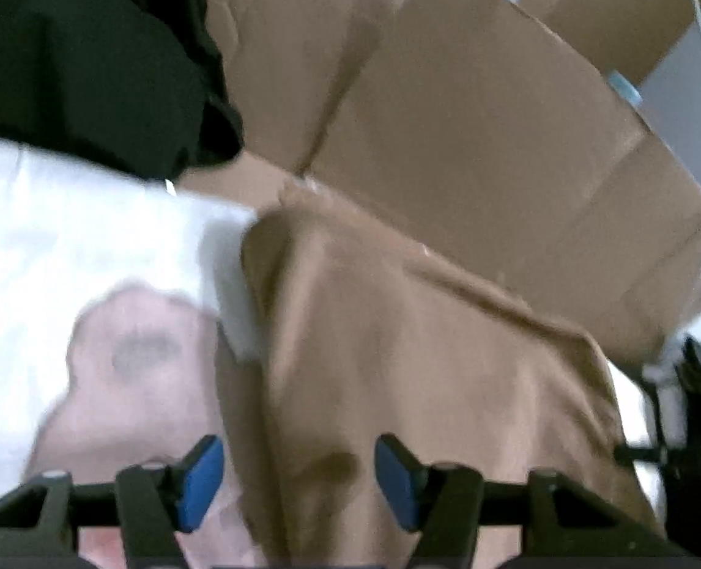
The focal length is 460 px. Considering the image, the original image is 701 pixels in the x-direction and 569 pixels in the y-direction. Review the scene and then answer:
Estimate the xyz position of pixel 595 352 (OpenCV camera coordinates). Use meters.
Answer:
(0.180, 0.044, 0.292)

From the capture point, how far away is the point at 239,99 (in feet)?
1.096

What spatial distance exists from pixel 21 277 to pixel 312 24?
0.258m

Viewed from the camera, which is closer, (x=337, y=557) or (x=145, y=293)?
(x=337, y=557)

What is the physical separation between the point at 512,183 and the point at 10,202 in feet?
1.159

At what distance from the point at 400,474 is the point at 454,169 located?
29.2cm

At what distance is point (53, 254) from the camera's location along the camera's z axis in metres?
0.175

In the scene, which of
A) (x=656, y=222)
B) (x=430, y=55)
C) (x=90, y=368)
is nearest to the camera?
(x=90, y=368)

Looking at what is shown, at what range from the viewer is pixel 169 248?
214 millimetres

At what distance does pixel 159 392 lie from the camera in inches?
6.56

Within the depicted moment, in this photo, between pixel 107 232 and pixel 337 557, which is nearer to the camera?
pixel 337 557

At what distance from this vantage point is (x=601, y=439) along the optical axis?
0.268 m

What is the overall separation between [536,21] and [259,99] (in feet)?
0.721

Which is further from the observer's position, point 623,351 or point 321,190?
point 623,351

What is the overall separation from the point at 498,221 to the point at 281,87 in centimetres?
21.1

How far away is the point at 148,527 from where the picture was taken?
2.49 inches

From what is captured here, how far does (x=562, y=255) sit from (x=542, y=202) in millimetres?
63

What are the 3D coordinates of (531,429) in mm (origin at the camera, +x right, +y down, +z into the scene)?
(110, 83, 244)

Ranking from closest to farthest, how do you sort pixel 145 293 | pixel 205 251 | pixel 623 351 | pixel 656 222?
pixel 145 293, pixel 205 251, pixel 656 222, pixel 623 351

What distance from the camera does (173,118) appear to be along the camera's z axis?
0.246 meters

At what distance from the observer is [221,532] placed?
0.462ft

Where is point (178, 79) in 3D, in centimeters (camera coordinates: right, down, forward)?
(-10.5, -13.5, 25.3)

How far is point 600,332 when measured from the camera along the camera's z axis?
449 millimetres
